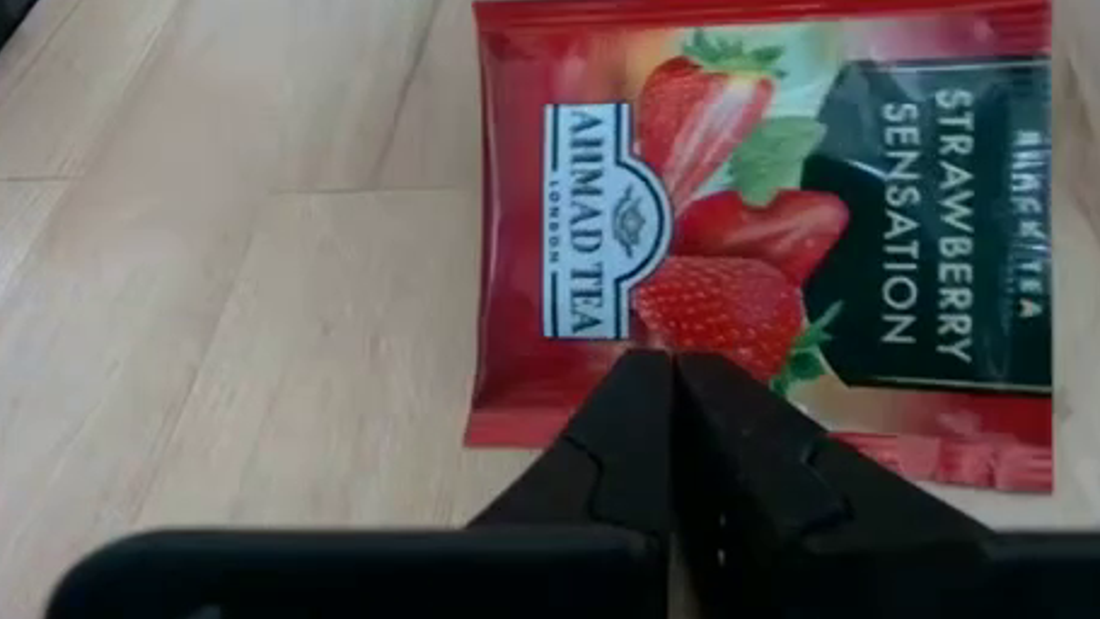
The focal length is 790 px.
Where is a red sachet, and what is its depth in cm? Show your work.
Position in the image: (767, 146)
Edge pixels: (487, 227), (1048, 227)
Size in the image = 1048 − 487 = 561 px
True size ≈ 7.2 cm
Depth = focal length × true size / size in the image = 790 × 7.2 / 561 = 10.1 cm
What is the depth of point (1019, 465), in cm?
9.5
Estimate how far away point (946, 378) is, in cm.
9.9
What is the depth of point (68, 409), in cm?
12.3
